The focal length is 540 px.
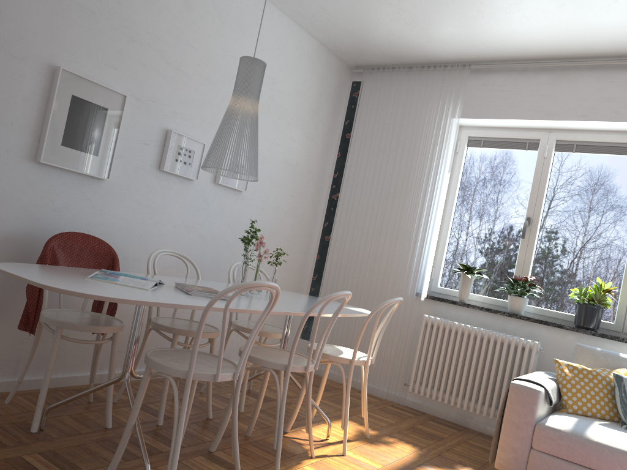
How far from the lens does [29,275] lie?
2.03 metres

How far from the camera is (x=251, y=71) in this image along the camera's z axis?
267 cm

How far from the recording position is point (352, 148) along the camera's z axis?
5.05m

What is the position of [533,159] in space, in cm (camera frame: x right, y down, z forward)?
(180, -70, 445)

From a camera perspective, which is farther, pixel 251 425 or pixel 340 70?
pixel 340 70

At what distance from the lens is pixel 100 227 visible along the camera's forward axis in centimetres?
328

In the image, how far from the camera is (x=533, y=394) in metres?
2.93

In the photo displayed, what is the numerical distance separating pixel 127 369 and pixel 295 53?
3.08 m

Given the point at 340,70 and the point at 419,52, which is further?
the point at 340,70

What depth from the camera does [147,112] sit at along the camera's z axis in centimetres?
343

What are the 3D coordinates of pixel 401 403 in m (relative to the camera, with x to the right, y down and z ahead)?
(0.72, 1.30, 4.44)

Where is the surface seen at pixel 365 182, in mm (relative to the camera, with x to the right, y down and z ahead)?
(468, -559, 4911)

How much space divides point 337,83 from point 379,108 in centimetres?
49

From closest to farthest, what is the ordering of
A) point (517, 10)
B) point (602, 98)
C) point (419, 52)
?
point (517, 10) → point (602, 98) → point (419, 52)

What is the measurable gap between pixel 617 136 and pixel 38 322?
4.10 meters

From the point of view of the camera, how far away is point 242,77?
2672 millimetres

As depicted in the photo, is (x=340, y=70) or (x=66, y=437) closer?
(x=66, y=437)

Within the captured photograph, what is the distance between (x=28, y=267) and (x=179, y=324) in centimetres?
106

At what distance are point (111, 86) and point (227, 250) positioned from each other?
4.94 ft

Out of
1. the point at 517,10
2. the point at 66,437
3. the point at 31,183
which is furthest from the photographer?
the point at 517,10

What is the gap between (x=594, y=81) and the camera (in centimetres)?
403

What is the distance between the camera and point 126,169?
3.37 m

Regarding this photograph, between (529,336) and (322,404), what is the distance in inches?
63.8
